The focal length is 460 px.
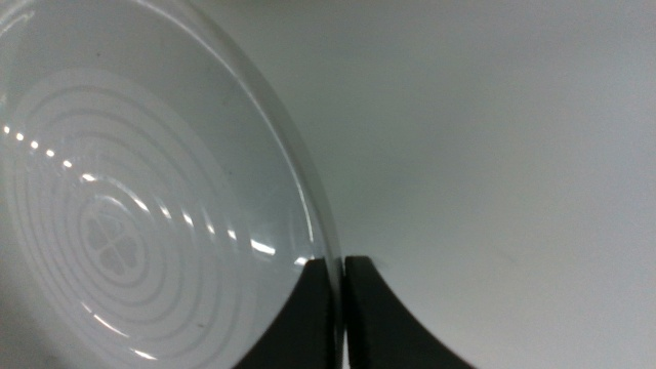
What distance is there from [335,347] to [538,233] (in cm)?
11.4

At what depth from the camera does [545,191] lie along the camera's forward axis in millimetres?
179

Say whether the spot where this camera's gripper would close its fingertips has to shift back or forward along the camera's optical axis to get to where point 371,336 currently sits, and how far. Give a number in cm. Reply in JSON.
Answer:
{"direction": "back", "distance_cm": 3.8}

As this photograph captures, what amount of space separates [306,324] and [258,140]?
0.047 metres

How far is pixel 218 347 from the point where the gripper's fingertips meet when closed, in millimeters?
42

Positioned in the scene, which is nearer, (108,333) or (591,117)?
(108,333)

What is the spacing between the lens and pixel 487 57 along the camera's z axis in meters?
0.184

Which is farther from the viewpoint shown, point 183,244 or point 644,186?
point 644,186

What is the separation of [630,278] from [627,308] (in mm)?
11

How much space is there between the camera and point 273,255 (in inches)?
4.72

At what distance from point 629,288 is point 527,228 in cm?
4.1

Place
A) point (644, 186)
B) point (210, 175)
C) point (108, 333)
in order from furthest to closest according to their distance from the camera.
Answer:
point (644, 186), point (108, 333), point (210, 175)

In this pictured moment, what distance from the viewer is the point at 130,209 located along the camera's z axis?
127 millimetres

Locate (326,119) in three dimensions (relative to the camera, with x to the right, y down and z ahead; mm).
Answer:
(2, -31, 211)

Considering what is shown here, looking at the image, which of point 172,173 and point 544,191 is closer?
point 172,173

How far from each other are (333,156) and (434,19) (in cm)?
7.1

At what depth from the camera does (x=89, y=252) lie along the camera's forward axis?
136 millimetres

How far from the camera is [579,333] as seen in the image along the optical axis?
17.8 cm

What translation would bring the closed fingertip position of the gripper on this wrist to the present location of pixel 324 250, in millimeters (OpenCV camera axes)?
(-6, -2, 96)

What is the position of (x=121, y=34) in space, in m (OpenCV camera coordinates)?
(-0.049, -0.038, 0.115)

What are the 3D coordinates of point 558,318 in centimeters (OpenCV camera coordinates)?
(9.2, 5.1, 18.1)

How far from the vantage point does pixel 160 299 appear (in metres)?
0.131

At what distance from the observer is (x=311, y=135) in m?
0.214

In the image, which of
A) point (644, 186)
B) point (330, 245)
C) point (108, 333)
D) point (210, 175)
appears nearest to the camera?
point (210, 175)

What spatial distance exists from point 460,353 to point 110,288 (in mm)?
140

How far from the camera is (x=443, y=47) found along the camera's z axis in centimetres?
19.0

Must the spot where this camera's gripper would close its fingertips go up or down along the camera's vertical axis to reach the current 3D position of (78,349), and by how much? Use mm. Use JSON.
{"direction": "down", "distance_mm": 21}
